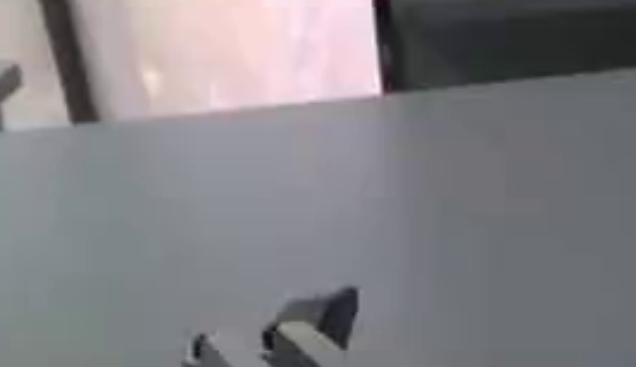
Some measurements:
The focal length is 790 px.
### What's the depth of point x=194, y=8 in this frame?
~177.4 cm.

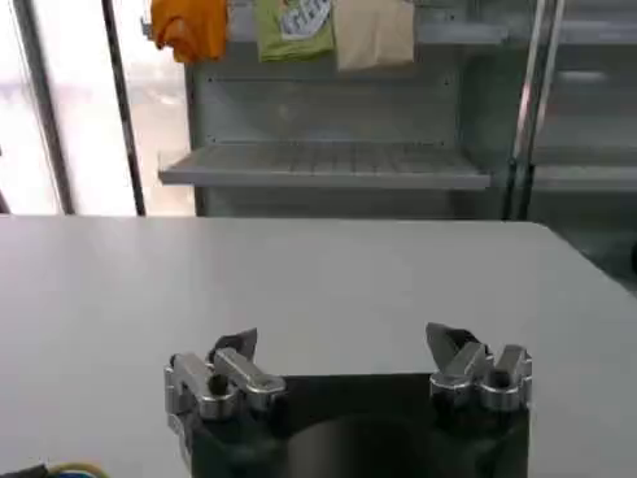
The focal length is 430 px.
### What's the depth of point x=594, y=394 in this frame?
~29.8 cm.

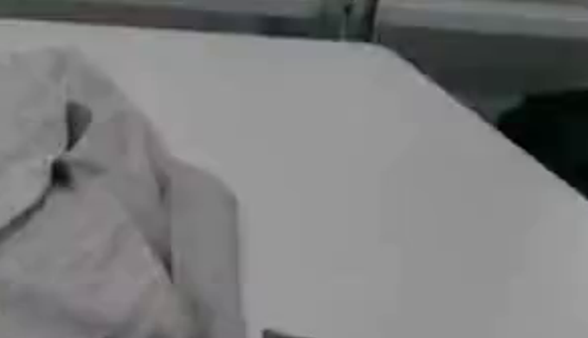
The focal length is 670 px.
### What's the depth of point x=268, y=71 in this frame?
~64.8 cm.

